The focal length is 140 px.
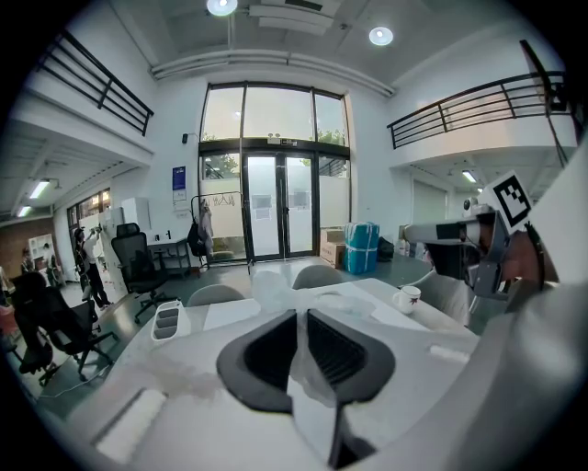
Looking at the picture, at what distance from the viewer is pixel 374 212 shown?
9.837 ft

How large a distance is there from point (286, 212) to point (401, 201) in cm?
306.2

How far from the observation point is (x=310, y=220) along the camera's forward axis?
3031mm

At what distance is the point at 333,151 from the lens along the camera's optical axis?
9.042 feet

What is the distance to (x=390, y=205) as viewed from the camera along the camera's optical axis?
3065 millimetres

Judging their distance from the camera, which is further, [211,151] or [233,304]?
[211,151]

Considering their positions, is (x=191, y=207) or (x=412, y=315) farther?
(x=191, y=207)

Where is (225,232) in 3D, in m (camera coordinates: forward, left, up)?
(2.594, 1.450, 0.157)

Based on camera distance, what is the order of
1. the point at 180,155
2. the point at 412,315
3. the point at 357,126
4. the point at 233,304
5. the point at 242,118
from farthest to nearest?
the point at 357,126, the point at 242,118, the point at 180,155, the point at 233,304, the point at 412,315

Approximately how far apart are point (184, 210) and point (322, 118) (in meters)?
3.534

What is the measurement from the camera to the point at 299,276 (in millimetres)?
823

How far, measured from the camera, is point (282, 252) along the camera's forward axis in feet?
9.879

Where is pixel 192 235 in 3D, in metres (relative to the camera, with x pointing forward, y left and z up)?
(2.074, 1.832, 0.088)

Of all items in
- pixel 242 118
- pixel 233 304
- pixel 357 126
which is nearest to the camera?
pixel 233 304

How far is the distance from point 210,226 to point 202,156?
4.785 feet

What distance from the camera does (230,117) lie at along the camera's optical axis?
214.3cm

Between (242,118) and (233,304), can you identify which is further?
(242,118)

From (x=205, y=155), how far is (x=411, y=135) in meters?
4.497

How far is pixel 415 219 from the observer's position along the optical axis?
334.0cm

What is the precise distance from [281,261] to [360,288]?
2378 millimetres

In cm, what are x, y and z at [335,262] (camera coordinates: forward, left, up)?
(250.6, -70.6, -42.0)

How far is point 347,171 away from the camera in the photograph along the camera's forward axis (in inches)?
117.97

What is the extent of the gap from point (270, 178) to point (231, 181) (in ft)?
2.546
